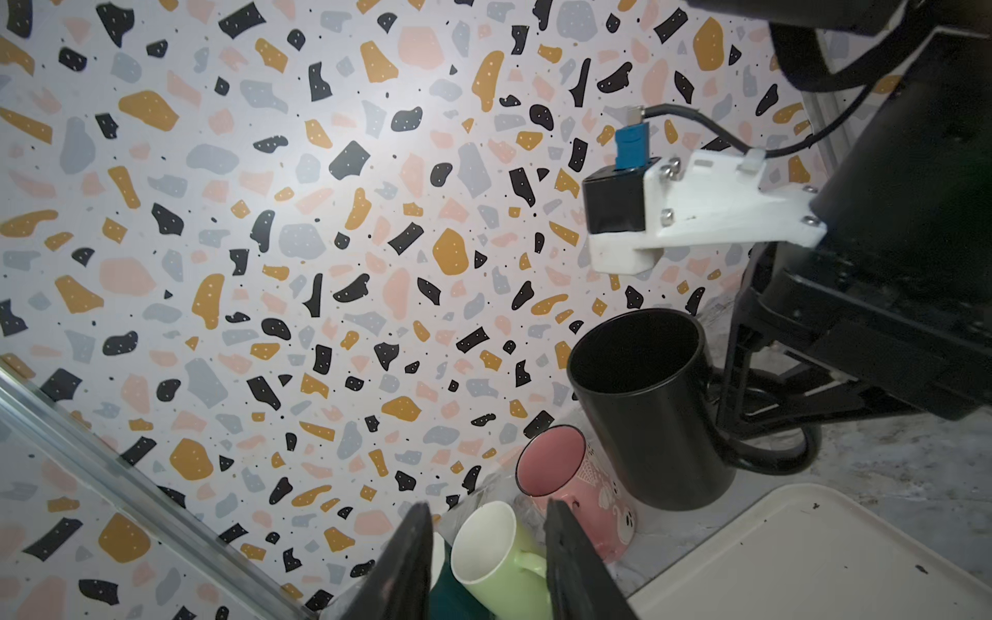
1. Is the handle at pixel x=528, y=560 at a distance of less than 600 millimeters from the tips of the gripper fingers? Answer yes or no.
Yes
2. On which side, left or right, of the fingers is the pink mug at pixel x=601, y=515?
right
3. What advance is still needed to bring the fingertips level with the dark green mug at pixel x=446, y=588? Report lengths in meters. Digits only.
0.142
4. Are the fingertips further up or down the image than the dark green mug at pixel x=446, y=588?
Up
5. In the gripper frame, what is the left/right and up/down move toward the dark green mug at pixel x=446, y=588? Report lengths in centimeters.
4.1 to the left, 29.1 down
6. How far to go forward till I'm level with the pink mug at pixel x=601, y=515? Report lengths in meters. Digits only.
0.170
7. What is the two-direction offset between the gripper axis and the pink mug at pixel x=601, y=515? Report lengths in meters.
0.115 to the right, 0.228 down
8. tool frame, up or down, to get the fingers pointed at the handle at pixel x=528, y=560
down
